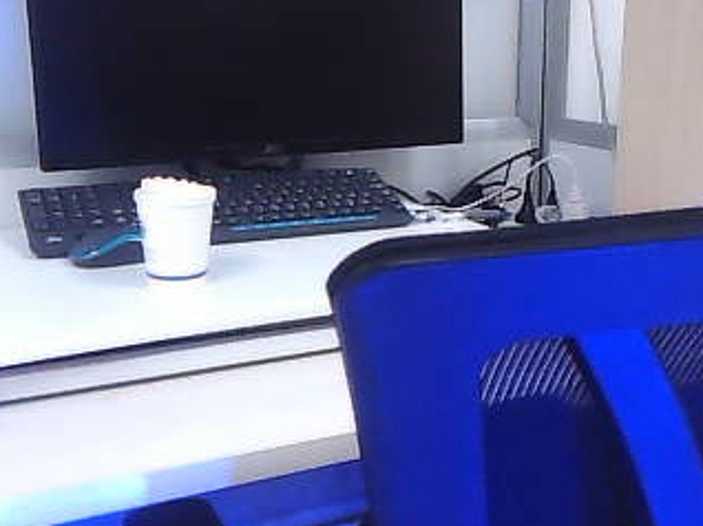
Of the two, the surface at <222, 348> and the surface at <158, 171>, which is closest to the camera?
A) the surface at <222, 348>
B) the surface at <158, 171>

A

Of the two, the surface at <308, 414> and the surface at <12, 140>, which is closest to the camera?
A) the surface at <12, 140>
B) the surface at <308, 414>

B

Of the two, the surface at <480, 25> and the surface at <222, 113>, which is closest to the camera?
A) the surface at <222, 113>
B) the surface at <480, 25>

A

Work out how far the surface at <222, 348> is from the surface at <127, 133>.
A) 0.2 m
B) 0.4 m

B

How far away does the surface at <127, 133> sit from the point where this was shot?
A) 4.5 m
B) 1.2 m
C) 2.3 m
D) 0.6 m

B

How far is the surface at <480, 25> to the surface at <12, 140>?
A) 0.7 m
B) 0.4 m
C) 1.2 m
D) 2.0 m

A

